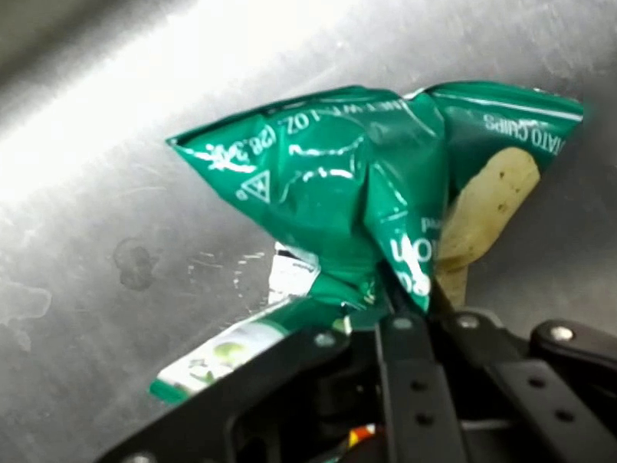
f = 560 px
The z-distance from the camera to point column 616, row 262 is 20.3 cm.
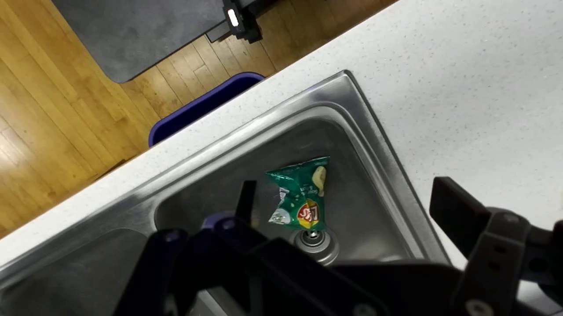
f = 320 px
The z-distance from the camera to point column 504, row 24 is 42.7 cm.
